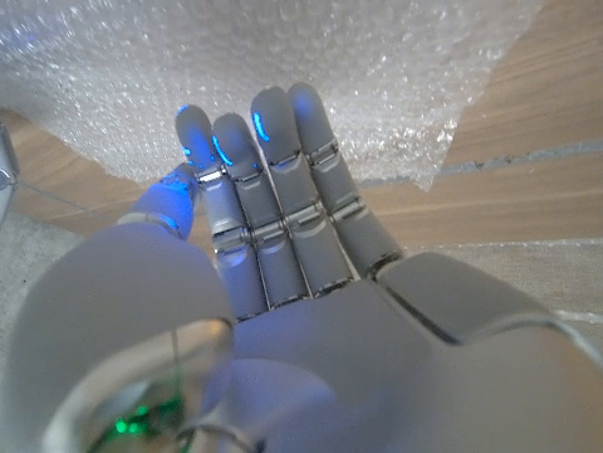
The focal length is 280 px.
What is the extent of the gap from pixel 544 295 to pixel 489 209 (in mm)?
200

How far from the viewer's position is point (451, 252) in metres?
0.58

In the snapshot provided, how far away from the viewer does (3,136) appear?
5.91 inches

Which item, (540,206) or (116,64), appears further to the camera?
(540,206)

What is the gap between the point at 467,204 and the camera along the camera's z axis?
1.363 feet

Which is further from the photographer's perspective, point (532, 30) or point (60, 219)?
point (60, 219)

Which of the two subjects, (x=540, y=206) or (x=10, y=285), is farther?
(x=10, y=285)

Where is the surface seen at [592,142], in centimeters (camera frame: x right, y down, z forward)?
(25.4, -6.8, 29.2)

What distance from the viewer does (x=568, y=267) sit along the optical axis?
51.0 cm

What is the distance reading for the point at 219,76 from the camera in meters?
0.22

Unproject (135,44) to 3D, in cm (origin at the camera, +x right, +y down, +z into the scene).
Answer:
(-12.5, -12.5, 19.6)

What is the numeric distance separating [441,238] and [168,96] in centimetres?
49.0

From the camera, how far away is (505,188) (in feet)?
1.22

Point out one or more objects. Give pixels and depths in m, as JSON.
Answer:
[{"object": "bubble wrap", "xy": [241, 57], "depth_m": 0.207}]

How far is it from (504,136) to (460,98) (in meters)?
0.07

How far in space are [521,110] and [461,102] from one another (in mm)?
50

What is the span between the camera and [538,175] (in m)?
0.34

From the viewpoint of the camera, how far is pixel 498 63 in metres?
0.22
